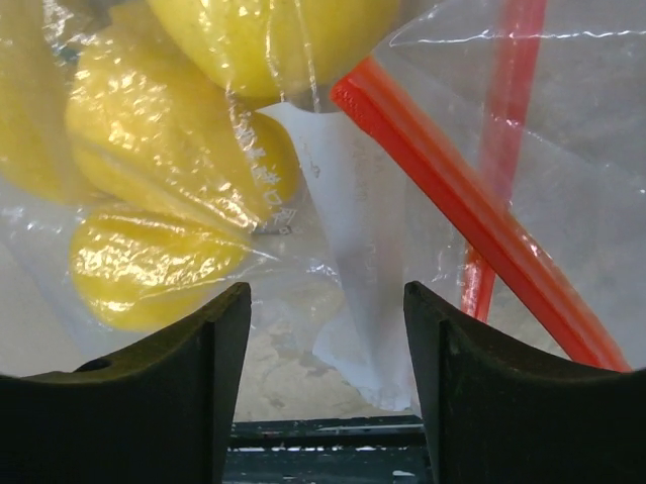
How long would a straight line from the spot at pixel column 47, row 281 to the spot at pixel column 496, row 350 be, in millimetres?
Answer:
The distance separating the spot at pixel column 47, row 281 and the spot at pixel column 496, row 350 is roughly 346 millimetres.
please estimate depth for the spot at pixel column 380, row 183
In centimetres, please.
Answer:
From the viewpoint of this photo, the spot at pixel column 380, row 183 is 11.0 centimetres away.
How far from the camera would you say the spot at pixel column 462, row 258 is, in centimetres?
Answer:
The spot at pixel column 462, row 258 is at a depth of 20.3 centimetres.
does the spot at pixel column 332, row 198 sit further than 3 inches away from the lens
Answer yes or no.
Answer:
yes
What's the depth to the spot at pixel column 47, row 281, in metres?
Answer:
The spot at pixel column 47, row 281 lies at roughly 0.315 metres from the camera.
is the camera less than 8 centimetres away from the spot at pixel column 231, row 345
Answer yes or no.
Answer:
no
